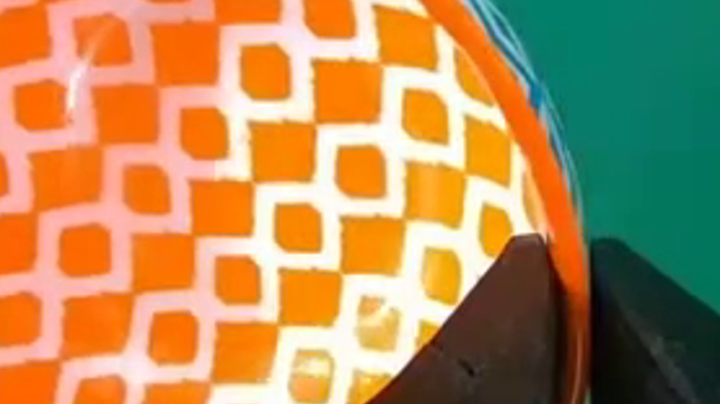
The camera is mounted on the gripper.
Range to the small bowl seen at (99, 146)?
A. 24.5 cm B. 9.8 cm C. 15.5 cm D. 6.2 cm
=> C
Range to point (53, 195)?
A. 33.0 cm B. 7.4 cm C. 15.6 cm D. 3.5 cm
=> C
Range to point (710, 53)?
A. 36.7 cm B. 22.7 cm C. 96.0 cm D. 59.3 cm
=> B
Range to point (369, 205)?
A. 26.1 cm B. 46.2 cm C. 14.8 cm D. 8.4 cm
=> C
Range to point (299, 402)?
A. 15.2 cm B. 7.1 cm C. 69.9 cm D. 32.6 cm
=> A
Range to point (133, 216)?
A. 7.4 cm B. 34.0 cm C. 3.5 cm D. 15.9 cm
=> D
